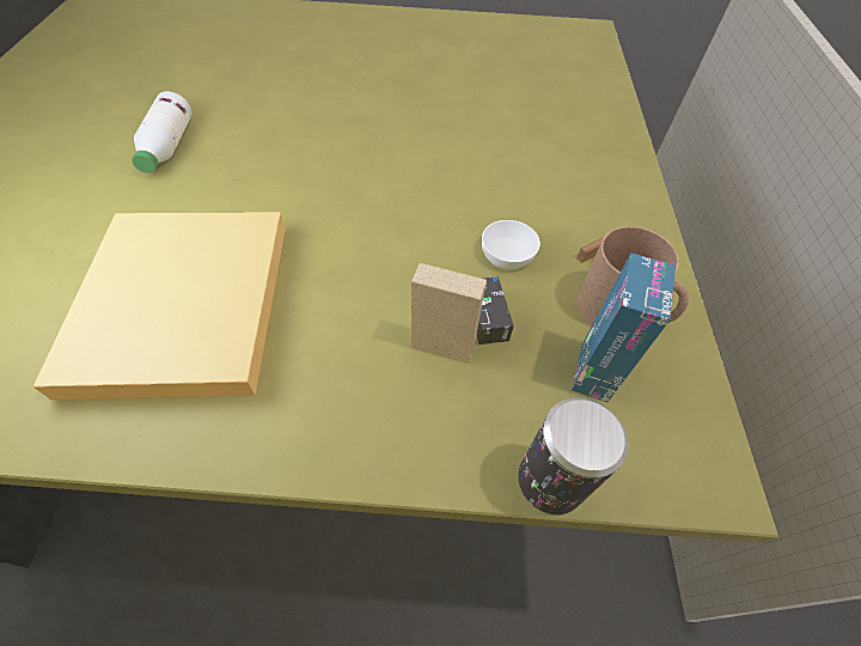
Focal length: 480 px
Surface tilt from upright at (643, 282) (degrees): 90
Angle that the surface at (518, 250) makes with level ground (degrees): 0
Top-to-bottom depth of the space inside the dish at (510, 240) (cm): 2.4
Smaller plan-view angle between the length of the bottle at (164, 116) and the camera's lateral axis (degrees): 90
